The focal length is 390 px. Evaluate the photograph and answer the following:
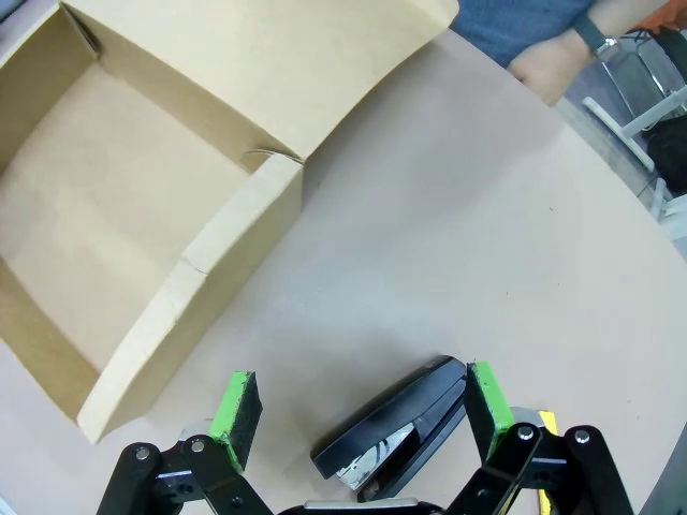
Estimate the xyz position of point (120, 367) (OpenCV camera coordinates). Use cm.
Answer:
(-10.9, 5.0, 16.4)

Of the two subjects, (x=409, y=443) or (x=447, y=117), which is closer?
(x=409, y=443)

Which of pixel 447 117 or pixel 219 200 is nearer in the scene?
pixel 219 200

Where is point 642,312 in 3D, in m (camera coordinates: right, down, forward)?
(0.295, 0.046, 0.299)

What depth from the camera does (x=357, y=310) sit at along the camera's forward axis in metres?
0.269

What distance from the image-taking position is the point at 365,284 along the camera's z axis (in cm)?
27.3

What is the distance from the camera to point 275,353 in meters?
0.258

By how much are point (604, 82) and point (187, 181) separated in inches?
77.60

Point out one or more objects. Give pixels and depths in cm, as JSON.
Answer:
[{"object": "stapler", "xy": [397, 424], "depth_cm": 23.2}]

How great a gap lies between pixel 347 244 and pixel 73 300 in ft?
0.709

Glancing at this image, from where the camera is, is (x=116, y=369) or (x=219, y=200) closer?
(x=116, y=369)

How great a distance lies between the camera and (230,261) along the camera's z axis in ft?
0.647

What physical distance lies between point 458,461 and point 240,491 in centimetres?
23.3

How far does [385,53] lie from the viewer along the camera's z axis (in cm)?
22.1

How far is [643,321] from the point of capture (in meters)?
0.297

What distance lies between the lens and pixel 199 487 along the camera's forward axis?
0.294 feet

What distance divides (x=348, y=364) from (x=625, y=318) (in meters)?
0.265

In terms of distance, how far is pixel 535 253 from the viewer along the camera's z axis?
0.292 m
